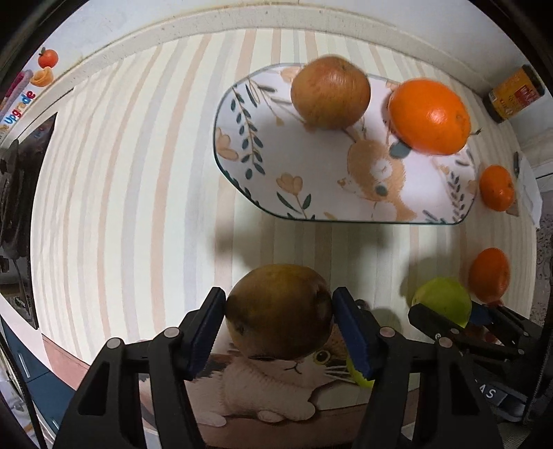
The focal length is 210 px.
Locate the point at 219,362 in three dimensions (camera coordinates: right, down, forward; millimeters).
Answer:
(-53, 116, 160)

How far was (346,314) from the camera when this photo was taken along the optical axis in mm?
86

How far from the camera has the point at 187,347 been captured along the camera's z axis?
6.4 cm

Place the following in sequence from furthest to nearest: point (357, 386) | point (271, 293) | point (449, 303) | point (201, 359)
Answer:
point (357, 386)
point (449, 303)
point (271, 293)
point (201, 359)

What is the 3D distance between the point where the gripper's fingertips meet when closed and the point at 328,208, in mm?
70

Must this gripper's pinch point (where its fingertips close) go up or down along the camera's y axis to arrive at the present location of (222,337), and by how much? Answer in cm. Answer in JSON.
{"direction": "down", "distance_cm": 5.4}

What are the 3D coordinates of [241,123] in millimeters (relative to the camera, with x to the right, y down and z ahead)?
(-32, -95, 160)

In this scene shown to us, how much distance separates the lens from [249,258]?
0.168 meters

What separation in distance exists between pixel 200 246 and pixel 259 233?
0.165 feet

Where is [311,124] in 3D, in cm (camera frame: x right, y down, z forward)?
(2.8, -9.4, 16.2)

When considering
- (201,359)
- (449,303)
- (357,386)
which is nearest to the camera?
(201,359)

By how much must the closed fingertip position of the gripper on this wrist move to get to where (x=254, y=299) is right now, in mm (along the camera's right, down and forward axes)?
(-11, -4, -34)

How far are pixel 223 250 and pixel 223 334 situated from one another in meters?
0.073

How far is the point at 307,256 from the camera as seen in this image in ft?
0.557

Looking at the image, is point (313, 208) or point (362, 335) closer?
point (362, 335)

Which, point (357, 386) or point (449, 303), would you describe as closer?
point (449, 303)

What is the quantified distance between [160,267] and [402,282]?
0.723ft

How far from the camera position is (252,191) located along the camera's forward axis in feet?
0.481

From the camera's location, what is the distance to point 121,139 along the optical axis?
172mm

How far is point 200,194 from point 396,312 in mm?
208

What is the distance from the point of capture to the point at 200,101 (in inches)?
6.99

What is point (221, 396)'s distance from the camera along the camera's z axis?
15.7cm

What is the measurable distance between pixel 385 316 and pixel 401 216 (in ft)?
0.304

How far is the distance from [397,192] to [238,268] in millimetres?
155

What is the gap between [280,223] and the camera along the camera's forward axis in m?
0.171

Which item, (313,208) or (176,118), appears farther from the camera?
(176,118)

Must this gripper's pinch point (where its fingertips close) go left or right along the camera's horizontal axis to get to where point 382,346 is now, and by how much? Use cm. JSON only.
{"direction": "right", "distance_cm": 3.8}
